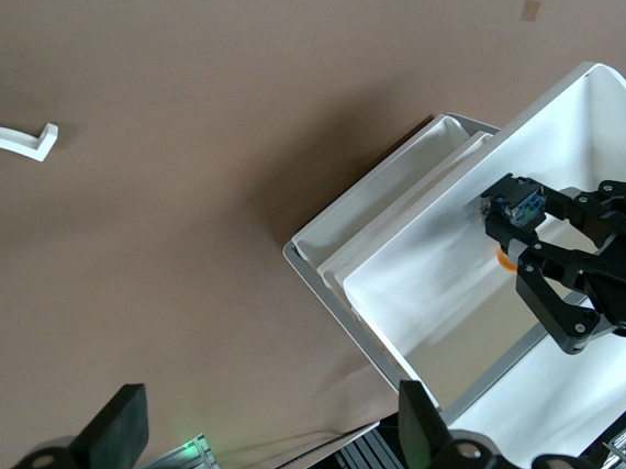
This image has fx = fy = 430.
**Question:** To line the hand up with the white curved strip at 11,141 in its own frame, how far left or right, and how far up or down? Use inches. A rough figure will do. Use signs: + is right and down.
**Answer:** -8, -5

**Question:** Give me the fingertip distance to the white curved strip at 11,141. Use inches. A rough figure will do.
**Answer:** 12

